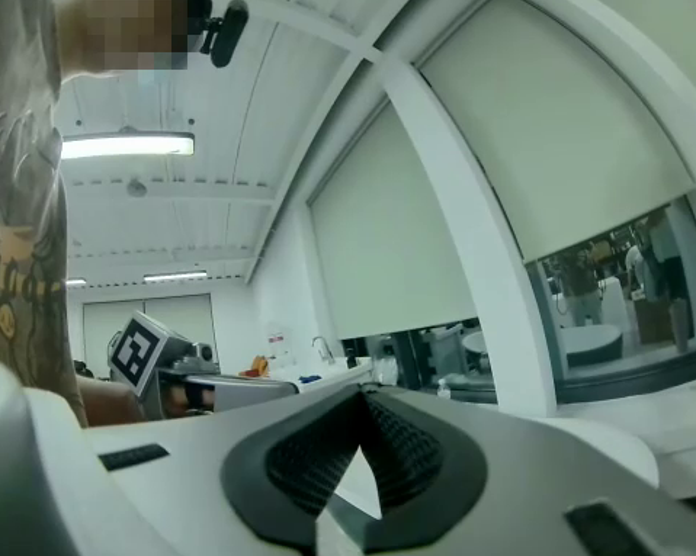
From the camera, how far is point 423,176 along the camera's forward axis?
1163mm

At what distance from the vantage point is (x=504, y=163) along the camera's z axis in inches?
30.93

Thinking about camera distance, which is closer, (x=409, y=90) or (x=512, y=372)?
(x=512, y=372)

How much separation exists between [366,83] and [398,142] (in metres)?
0.52

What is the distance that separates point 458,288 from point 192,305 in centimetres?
504.6

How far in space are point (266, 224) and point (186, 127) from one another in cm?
170.2

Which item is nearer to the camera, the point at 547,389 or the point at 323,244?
the point at 547,389

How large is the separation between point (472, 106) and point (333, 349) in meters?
2.15

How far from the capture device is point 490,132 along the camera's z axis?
810 mm

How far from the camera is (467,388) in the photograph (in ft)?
4.01

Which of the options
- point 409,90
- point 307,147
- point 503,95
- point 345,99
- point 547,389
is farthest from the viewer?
point 307,147

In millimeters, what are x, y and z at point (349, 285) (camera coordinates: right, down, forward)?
(12, 63, 1879)

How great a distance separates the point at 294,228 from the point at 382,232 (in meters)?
1.34

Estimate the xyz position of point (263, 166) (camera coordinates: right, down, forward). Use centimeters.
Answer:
(-92.4, -121.3, 217.4)

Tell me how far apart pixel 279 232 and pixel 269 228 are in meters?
0.29

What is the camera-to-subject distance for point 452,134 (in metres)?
0.86

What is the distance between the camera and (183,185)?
77.79 inches

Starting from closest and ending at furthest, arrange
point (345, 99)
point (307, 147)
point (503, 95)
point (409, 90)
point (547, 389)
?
1. point (547, 389)
2. point (503, 95)
3. point (409, 90)
4. point (345, 99)
5. point (307, 147)

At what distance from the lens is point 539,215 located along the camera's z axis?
2.285ft

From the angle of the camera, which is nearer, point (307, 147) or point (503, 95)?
point (503, 95)

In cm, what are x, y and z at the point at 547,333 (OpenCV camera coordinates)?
(96.1, 27.1, 82.2)

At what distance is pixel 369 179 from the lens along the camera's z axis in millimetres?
1565

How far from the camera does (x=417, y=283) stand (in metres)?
1.27
